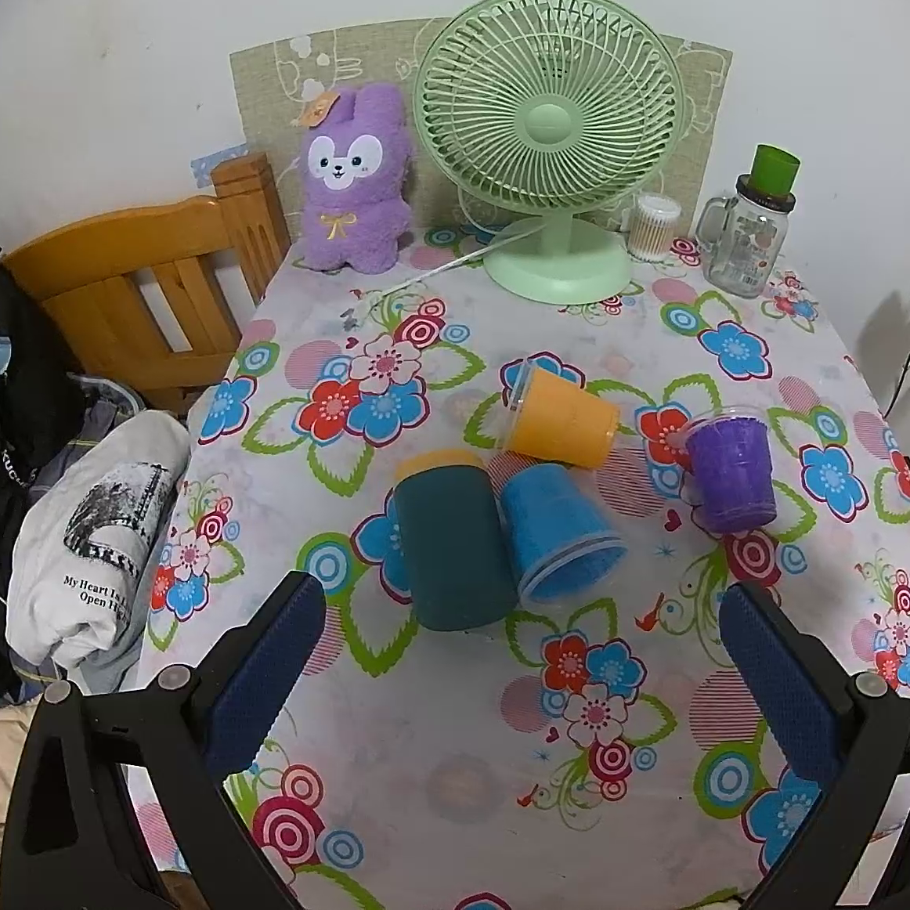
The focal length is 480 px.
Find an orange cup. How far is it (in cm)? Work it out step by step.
Location: (556, 420)
Edge pixels: (510, 403), (614, 434)
Span in the image = sqrt((614 - 510)**2 + (434 - 403)**2) = 109 px
Physical span ~ 7.9 cm
Depth = focal length * physical span / span in the image = 480 * 7.9 / 109 = 34.8 cm
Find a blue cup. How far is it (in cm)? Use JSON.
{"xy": [565, 547], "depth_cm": 26.2}
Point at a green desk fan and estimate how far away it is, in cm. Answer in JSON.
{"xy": [547, 95], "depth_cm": 29.2}
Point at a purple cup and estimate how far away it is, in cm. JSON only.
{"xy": [726, 445], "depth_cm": 32.6}
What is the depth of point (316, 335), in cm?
46.6
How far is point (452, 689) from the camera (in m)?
0.277
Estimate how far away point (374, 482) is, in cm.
36.6
